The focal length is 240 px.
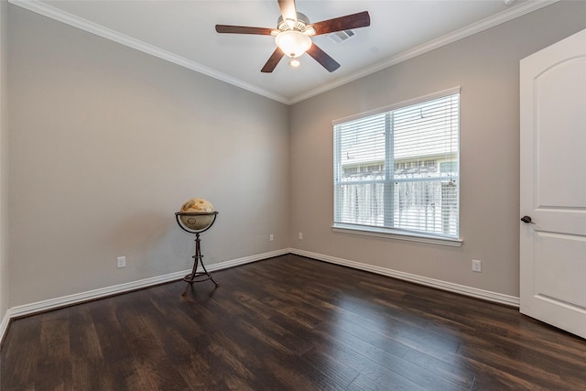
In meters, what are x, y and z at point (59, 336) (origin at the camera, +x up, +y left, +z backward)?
(-1.15, 1.90, -1.92)

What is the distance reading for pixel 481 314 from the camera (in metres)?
2.21

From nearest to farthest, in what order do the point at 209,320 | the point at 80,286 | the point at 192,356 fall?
the point at 192,356 < the point at 209,320 < the point at 80,286

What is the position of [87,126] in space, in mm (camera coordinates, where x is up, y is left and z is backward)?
(748, 2240, -2570)

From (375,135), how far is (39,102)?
12.8 ft

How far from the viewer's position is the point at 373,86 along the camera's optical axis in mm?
3445

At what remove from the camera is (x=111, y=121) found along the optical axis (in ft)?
8.91

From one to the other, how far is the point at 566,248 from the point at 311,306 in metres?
2.23

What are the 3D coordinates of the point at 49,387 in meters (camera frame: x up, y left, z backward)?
(-1.14, 1.45, -1.40)

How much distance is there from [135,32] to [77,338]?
3140 mm

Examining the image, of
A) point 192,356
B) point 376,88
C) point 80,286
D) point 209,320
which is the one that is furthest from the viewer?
point 376,88

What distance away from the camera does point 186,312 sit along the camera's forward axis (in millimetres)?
2299

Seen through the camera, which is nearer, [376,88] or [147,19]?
[147,19]

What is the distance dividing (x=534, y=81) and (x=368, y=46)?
1.71 meters

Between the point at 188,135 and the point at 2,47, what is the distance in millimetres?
1703

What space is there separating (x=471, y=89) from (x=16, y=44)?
463cm

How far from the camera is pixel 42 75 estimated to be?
2.35 m

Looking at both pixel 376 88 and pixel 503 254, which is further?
pixel 376 88

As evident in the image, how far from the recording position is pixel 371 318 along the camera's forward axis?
2166mm

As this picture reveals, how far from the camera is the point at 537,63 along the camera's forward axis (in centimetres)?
211

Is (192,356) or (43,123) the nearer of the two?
(192,356)

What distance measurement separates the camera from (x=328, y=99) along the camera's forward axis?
159 inches

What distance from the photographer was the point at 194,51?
10.1 ft
